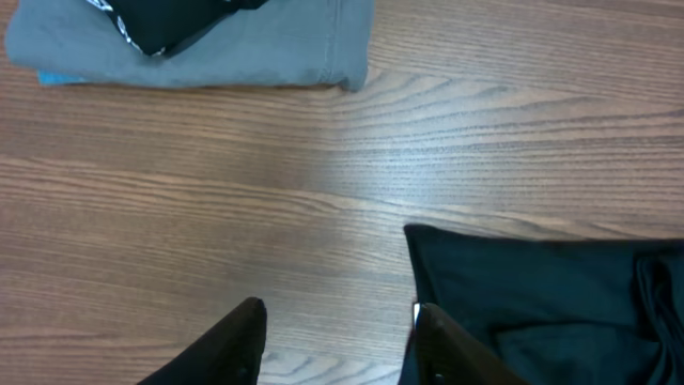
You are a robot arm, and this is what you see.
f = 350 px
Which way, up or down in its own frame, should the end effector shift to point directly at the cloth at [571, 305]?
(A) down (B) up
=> A
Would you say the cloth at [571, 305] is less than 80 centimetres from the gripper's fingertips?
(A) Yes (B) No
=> A
